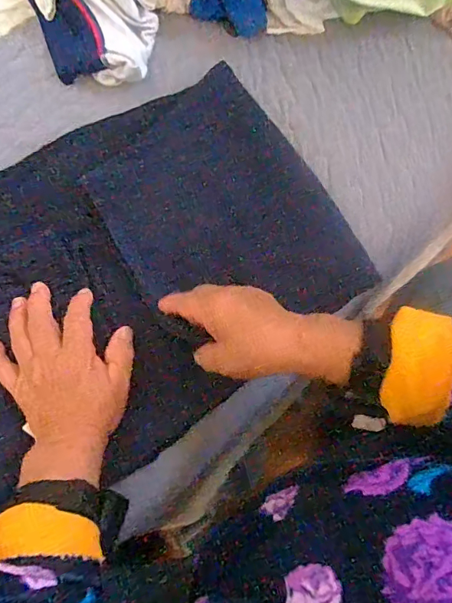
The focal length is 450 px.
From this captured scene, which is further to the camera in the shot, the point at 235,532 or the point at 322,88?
the point at 322,88

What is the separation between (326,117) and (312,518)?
0.411m

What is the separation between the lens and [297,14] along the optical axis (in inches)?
20.44

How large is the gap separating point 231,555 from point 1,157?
44.2 cm

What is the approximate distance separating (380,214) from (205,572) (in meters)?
0.366

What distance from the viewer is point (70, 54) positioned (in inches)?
21.12

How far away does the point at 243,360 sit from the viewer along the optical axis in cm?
34.5

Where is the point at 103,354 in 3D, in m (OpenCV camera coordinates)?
(-0.107, 0.047, 0.402)

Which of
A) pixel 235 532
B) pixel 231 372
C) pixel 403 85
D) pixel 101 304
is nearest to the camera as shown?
pixel 235 532

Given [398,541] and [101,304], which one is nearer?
[398,541]

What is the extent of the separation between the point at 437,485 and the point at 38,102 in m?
0.534

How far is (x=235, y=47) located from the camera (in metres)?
0.536

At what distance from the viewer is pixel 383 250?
452 mm

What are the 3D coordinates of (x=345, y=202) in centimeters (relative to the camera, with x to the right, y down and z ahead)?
(12.5, -10.2, 46.2)

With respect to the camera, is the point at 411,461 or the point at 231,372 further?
the point at 231,372

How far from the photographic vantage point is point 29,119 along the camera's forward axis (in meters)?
0.507

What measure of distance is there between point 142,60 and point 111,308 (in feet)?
0.918

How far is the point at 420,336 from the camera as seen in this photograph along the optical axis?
30.1 centimetres

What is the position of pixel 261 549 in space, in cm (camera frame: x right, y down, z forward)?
(2.3, 15.7, 28.0)

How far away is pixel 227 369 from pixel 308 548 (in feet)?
0.457

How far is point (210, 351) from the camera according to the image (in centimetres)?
37.0

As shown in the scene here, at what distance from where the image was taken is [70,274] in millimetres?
433

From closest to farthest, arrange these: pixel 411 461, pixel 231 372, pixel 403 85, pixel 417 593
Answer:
pixel 417 593, pixel 411 461, pixel 231 372, pixel 403 85
